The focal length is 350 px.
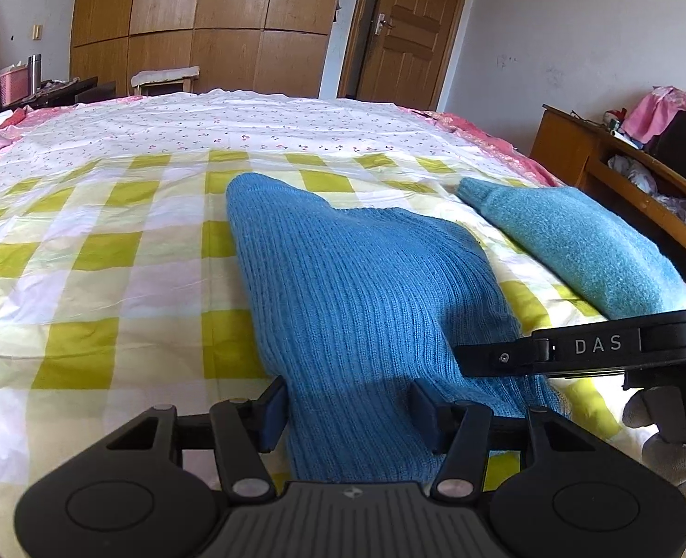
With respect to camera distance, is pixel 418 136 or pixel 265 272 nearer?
pixel 265 272

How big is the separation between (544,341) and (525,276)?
0.19 metres

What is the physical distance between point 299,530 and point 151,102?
1.11 m

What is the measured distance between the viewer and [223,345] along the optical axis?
0.19m

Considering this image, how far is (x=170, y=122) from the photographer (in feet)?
2.02

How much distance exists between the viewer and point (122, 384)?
0.518 feet

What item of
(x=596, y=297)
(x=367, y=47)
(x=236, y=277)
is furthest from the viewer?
(x=367, y=47)

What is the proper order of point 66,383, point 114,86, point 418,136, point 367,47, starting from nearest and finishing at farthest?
point 66,383
point 418,136
point 114,86
point 367,47

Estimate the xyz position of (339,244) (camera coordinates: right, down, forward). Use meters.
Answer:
(-0.002, -0.020, 0.204)

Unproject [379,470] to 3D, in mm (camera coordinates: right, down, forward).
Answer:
(15, 79, 128)

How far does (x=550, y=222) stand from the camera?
13.65 inches

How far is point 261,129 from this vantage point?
62.2 cm

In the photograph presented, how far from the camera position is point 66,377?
0.15 metres

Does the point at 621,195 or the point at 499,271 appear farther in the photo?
the point at 621,195

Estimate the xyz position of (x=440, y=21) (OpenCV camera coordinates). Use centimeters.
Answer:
(79.7, -221.1, 227.3)

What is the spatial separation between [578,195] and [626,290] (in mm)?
229

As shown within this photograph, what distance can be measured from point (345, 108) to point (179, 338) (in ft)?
2.92

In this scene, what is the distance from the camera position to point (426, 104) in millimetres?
2802

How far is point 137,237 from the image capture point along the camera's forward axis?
0.27 meters

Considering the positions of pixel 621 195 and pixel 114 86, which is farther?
pixel 114 86

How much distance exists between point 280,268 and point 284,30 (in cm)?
220.3

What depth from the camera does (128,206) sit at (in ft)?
0.99

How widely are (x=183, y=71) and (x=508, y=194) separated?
185.0 cm
